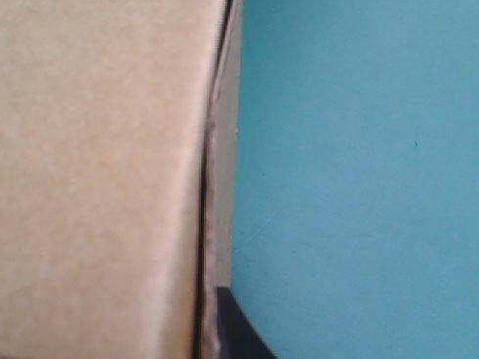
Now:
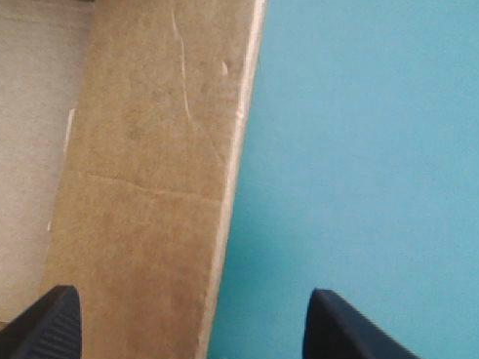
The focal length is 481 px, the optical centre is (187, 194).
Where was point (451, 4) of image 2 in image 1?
out of view
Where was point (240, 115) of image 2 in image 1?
moved
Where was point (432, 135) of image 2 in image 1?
out of view
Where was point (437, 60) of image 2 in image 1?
out of view
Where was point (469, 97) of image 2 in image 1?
out of view
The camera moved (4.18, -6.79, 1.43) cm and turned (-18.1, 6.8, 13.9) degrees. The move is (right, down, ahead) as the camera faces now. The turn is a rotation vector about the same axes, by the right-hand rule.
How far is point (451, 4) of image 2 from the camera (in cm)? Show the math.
Match in image 1: out of view, so can't triangulate
Estimated depth ≈ 25.3 cm
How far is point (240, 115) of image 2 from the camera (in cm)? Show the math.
Match in image 1: it moved, so can't triangulate
Estimated depth ≈ 13.1 cm
